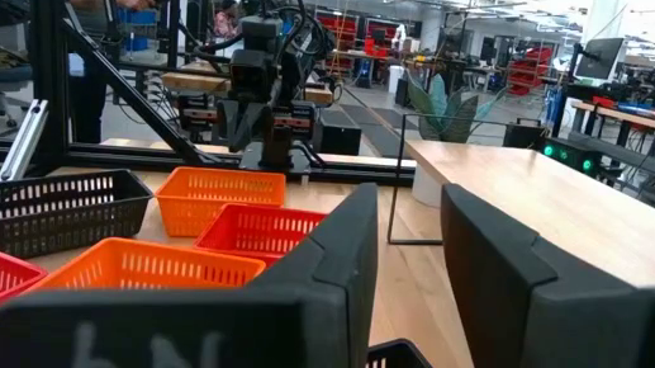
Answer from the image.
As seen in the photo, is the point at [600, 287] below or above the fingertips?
In the photo, the point at [600, 287] is below the fingertips.
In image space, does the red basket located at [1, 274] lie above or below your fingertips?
In the frame, the red basket located at [1, 274] is below the fingertips.
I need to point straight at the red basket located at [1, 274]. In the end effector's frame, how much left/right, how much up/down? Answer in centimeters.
It's 31.6 cm to the left and 16.4 cm down in the gripper's frame.
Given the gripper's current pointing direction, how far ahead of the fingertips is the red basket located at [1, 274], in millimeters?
Close to 177 mm.
